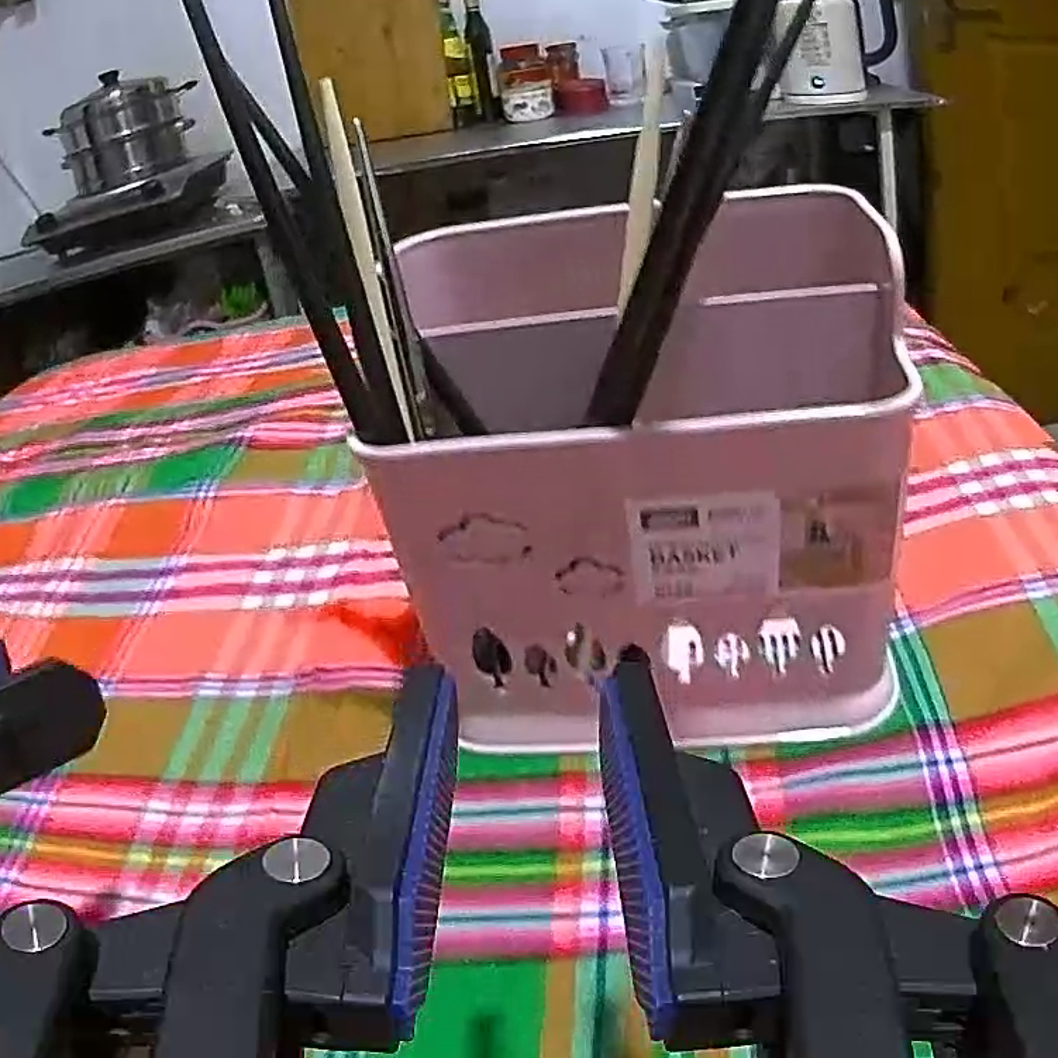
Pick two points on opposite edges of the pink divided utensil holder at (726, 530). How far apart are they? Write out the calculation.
Real size ~ 13.3 cm
Edge pixels: (380, 503), (907, 451)
Size in the image = sqrt((907 - 380)**2 + (503 - 451)**2) = 530 px
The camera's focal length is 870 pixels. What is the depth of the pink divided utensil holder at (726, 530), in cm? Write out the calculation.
Depth = focal length * real size / size in the image = 870 * 13.3 / 530 = 21.8 cm
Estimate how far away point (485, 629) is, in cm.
24.4
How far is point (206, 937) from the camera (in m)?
0.066
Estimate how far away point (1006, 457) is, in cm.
33.1
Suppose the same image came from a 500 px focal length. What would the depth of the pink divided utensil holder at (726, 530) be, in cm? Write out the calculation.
Depth = focal length * real size / size in the image = 500 * 13.3 / 530 = 12.5 cm
